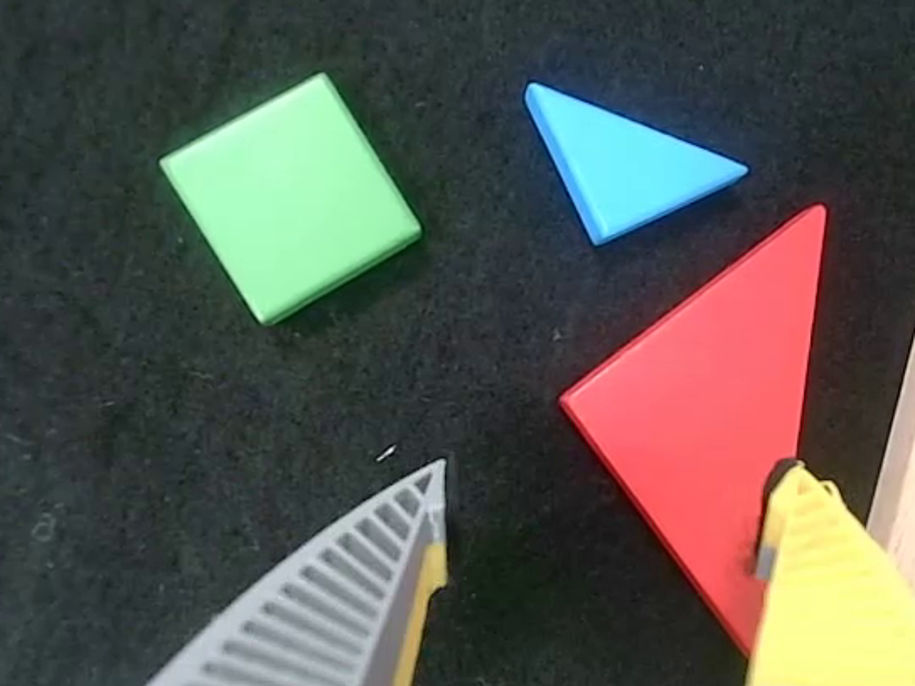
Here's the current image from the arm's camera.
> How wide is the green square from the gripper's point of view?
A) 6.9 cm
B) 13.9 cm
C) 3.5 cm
C
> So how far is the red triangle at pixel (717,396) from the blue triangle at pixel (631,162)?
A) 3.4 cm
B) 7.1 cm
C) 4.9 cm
C
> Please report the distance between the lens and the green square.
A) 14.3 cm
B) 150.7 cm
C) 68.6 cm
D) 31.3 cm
A
